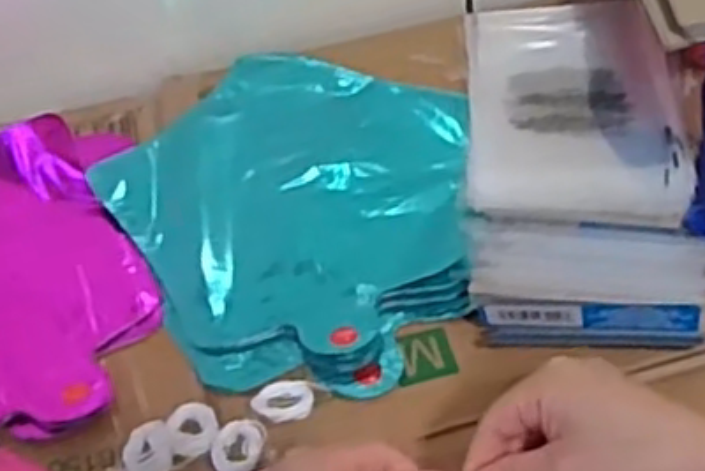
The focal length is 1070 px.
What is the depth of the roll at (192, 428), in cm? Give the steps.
Opposite edges: (191, 401), (191, 461)
True size ≈ 3.1 cm
Apparent size = 461 − 401 = 60 px
Depth = focal length × true size ÷ apparent size = 1070 × 3.1 ÷ 60 = 55.3 cm
